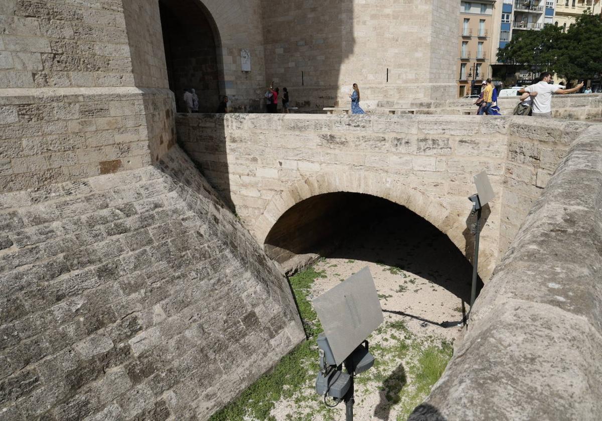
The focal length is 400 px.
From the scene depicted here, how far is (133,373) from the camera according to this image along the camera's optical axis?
4109 millimetres

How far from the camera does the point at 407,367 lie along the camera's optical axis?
5.73 meters

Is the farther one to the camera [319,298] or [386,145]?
[386,145]

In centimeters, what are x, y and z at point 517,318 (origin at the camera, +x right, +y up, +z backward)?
(75, -37, -140)

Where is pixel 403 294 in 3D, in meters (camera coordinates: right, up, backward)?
(1.98, -1.63, -7.78)

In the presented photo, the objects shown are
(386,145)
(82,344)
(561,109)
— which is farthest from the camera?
(561,109)

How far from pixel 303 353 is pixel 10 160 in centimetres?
423

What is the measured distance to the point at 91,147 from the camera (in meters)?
4.95

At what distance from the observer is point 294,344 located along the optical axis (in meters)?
5.64

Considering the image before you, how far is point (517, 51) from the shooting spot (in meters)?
34.0

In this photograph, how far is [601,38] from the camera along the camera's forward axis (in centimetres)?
2780

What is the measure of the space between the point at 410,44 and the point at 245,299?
10.4 meters

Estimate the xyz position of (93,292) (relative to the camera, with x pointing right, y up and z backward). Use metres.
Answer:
(-2.22, -0.88, -4.32)

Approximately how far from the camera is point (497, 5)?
36.6 meters

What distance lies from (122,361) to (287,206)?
3863mm

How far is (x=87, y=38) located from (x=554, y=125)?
216 inches

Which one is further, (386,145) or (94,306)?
(386,145)

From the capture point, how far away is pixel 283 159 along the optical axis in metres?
7.01

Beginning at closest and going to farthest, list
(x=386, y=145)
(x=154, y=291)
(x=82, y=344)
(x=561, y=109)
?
(x=82, y=344) → (x=154, y=291) → (x=386, y=145) → (x=561, y=109)

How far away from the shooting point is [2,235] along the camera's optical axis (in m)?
4.18

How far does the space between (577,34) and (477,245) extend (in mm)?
33060

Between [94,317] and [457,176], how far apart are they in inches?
187

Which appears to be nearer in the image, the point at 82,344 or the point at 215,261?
the point at 82,344
